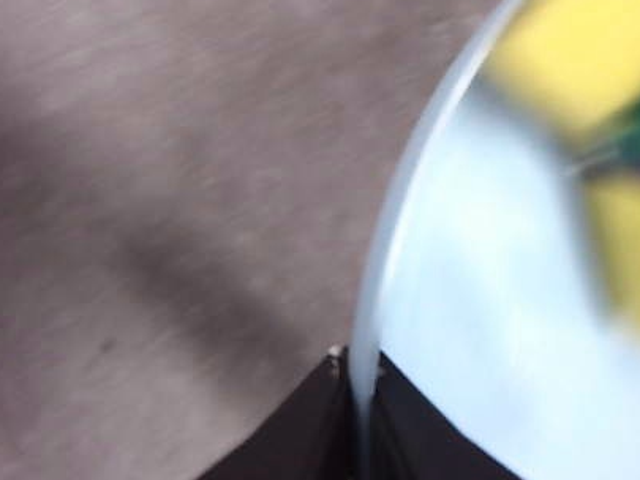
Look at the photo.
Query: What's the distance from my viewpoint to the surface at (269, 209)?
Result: 0.319 m
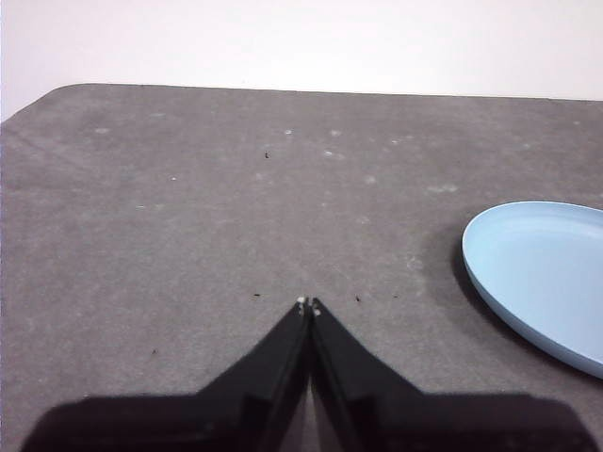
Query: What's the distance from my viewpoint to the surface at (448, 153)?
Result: 0.538 m
